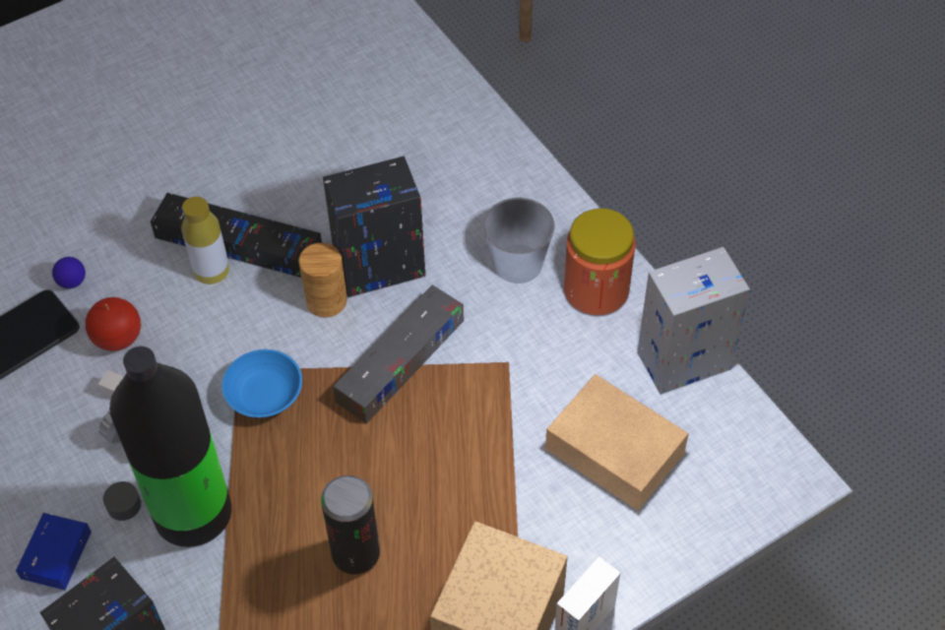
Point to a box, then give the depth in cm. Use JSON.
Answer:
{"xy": [376, 224], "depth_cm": 175.9}

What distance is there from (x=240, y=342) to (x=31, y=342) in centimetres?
25.0

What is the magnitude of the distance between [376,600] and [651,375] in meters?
0.422

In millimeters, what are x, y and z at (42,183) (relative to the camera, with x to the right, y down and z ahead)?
(-558, -171, 1965)

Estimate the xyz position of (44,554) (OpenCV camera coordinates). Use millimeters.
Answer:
(-463, 259, 1638)

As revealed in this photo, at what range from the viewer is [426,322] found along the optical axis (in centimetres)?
178.6

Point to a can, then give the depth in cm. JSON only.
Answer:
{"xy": [350, 524], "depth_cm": 154.1}

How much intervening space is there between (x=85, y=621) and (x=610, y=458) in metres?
0.586

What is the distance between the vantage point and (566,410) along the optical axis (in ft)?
5.600

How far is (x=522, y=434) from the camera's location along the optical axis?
174.3cm

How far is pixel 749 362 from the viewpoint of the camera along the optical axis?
285.0 centimetres

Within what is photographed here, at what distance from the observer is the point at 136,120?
202.6cm

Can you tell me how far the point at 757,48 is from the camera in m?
3.315

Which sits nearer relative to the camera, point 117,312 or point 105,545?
point 105,545

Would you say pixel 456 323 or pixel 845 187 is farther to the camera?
pixel 845 187

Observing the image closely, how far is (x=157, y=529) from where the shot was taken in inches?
65.53

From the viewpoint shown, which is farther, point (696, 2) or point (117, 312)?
point (696, 2)

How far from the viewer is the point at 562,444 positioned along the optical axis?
1694mm

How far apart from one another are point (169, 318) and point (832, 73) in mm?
1906
